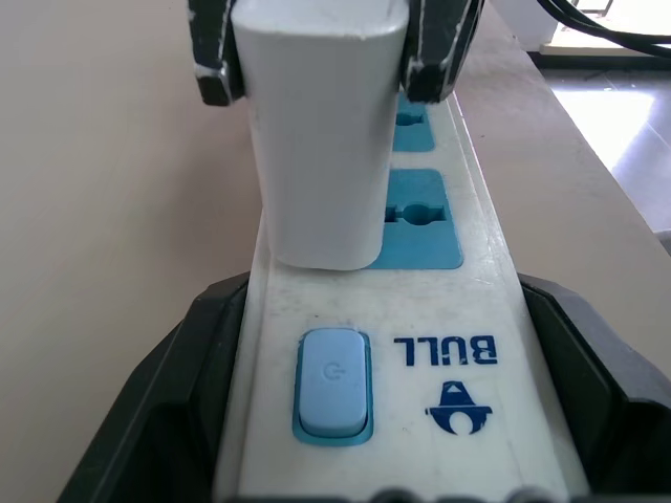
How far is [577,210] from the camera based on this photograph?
0.163 meters

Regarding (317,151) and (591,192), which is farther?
(591,192)

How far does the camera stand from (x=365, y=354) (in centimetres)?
7.7

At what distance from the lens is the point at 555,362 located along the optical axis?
76 mm

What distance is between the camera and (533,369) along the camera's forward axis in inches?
3.02

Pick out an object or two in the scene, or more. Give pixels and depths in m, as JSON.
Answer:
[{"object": "charger", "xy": [320, 137], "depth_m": 0.067}, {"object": "pale blue switch", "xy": [333, 381], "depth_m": 0.073}]

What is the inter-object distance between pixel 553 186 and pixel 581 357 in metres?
0.124

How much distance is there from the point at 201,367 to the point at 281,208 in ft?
0.107

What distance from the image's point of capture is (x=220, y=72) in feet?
0.200

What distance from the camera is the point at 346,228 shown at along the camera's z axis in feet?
0.270

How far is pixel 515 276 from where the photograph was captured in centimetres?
9.1

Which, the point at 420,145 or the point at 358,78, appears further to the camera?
the point at 420,145

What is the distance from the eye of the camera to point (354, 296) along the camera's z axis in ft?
0.290

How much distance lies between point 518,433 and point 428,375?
18 millimetres

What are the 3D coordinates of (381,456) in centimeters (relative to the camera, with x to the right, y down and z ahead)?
(0.8, 3.4, 6.9)

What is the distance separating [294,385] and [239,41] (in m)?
0.058

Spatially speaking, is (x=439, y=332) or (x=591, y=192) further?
(x=591, y=192)

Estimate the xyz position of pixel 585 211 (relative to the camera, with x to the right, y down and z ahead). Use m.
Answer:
(0.099, -0.016, 0.161)
